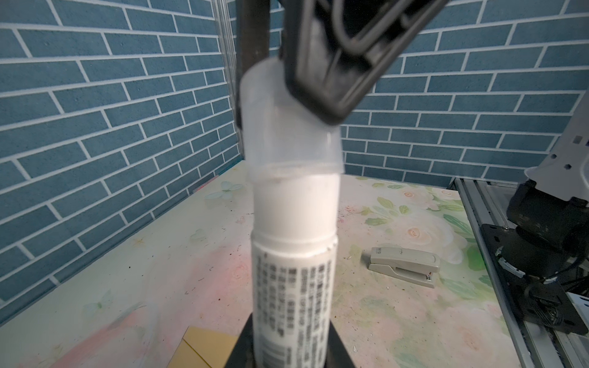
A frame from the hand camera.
To help someone find the grey stapler, should I tell them to look right of the envelope in the image? yes
If we cropped this photo down to only its left half, would the grey stapler still be in it? no
